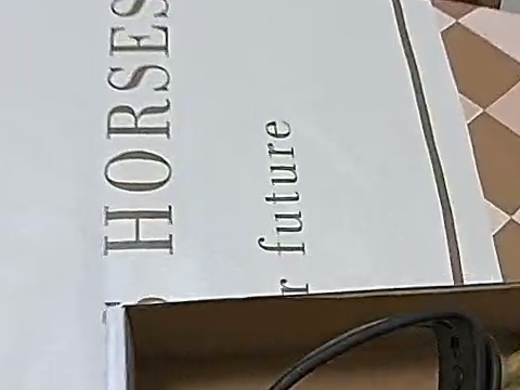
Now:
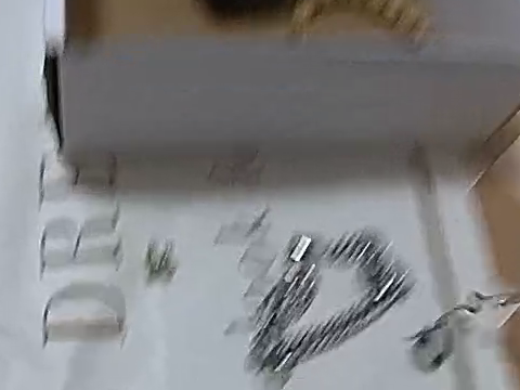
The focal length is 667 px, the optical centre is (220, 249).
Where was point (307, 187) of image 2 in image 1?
out of view
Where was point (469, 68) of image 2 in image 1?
out of view
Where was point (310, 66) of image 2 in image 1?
out of view
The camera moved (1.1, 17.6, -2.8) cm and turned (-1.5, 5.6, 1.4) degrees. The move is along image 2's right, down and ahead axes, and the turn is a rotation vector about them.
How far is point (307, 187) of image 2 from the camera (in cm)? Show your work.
Match in image 1: out of view, so can't triangulate
Depth by eye ≈ 25.4 cm
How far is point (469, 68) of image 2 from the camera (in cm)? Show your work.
Match in image 1: out of view, so can't triangulate
Depth by eye ≈ 21.2 cm
